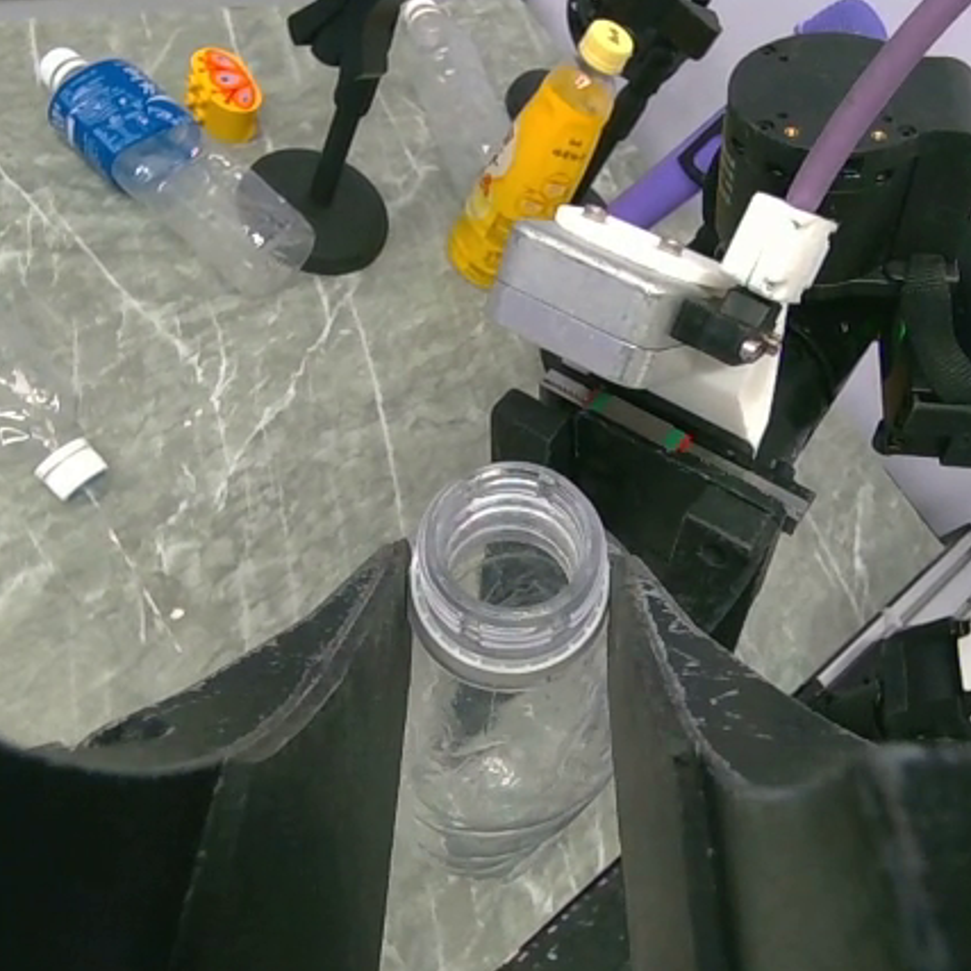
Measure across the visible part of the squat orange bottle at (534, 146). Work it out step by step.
Actual span ≈ 5.7 cm
Endpoints: (509, 131), (581, 176)
Span in the image = √((581 - 509)² + (176 - 131)²) = 85 px
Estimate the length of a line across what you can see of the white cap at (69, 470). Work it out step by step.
Actual span ≈ 3.0 cm
Endpoints: (50, 491), (91, 449)
Span in the image = √((91 - 50)² + (491 - 449)²) = 59 px
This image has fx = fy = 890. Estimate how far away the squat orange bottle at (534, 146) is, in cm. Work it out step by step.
Distance from the camera = focal length × actual span / span in the image = 890 × 5.7 / 85 = 59.7 cm
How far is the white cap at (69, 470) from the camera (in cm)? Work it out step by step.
Distance from the camera = focal length × actual span / span in the image = 890 × 3.0 / 59 = 45.3 cm
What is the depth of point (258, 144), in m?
0.67
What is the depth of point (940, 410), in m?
0.27
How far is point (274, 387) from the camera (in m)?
0.58
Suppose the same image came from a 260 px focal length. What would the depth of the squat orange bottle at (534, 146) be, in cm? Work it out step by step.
Distance from the camera = focal length × actual span / span in the image = 260 × 5.7 / 85 = 17.4 cm
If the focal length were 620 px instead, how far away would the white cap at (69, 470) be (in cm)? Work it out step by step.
Distance from the camera = focal length × actual span / span in the image = 620 × 3.0 / 59 = 31.5 cm
